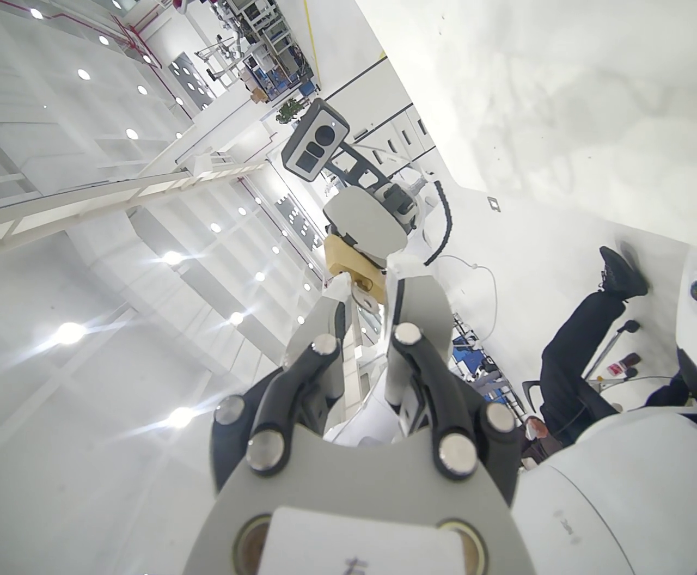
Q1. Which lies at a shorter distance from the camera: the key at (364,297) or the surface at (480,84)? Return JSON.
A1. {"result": "key at (364,297)"}

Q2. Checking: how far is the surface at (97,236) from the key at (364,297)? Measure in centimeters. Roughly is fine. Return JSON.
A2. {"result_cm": 441}

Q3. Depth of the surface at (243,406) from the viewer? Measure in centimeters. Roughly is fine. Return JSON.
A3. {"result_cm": 7}

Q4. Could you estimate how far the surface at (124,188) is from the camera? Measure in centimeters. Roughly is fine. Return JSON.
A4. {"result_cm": 311}

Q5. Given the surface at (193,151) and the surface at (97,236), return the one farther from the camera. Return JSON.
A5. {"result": "surface at (193,151)"}

